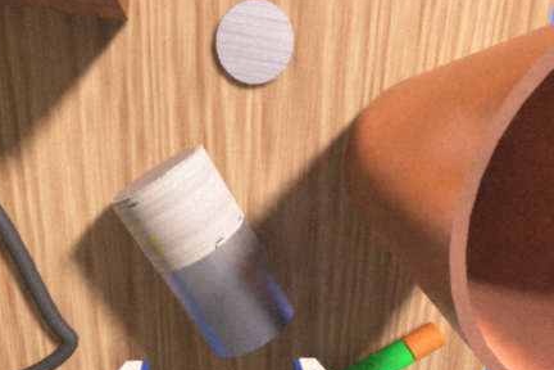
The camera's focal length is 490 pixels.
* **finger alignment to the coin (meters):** 0.01 to the right; 0.06 up
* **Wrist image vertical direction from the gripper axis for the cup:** up
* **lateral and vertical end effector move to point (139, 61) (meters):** 0.03 to the left; 0.06 up
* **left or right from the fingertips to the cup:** right
